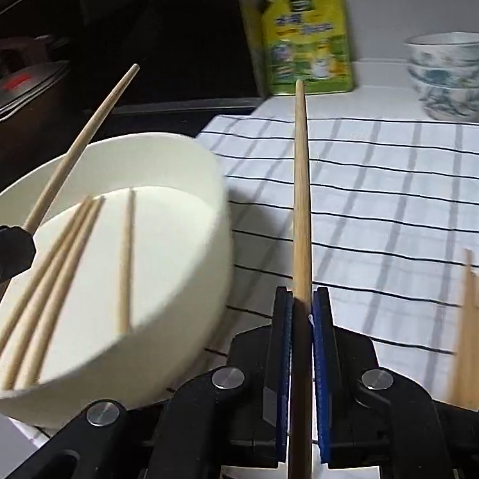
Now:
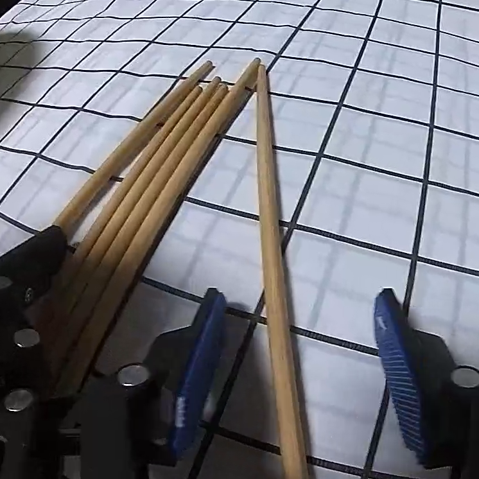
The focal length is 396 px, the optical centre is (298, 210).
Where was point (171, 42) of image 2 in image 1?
[416, 224]
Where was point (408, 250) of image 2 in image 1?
out of view
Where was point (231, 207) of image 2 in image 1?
out of view
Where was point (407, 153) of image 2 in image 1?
out of view
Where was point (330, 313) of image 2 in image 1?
out of view
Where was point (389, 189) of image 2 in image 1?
out of view
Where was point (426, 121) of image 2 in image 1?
out of view
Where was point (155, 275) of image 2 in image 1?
out of view
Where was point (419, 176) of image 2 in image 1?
out of view
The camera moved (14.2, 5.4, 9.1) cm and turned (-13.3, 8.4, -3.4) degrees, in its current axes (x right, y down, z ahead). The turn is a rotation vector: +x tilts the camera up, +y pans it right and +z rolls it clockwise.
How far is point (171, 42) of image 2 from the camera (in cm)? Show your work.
Match in image 1: (416, 224)
Lens distortion: too large to triangulate
Depth ≈ 24.6 cm
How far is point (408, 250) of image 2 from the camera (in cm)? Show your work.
Match in image 1: out of view, so can't triangulate
Depth ≈ 14.4 cm
